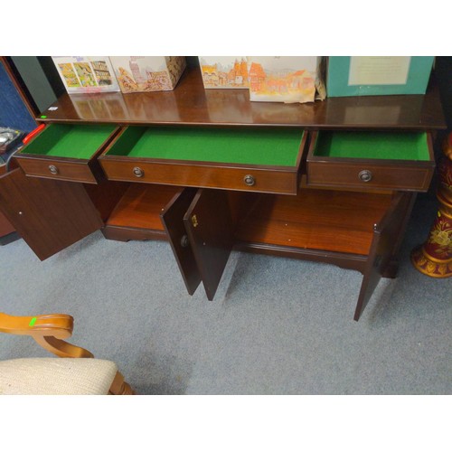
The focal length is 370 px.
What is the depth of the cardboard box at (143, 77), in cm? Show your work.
Endpoints: (112, 67), (186, 66)
True size ≈ 24.4 cm
Apparent size = √((186 - 112)² + (67 - 66)²) = 74 px
Distance = focal length × true size / apparent size = 370 × 24.4 / 74 = 122.0 cm
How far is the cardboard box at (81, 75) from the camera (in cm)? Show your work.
Endpoints: (51, 57), (120, 90)
True size ≈ 26.0 cm
Apparent size = √((120 - 51)² + (90 - 57)²) = 76 px
Distance = focal length × true size / apparent size = 370 × 26.0 / 76 = 126.6 cm
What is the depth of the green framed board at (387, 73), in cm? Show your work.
Endpoints: (326, 76), (430, 76)
True size ≈ 27.8 cm
Apparent size = 430 - 326 = 104 px
Distance = focal length × true size / apparent size = 370 × 27.8 / 104 = 98.9 cm
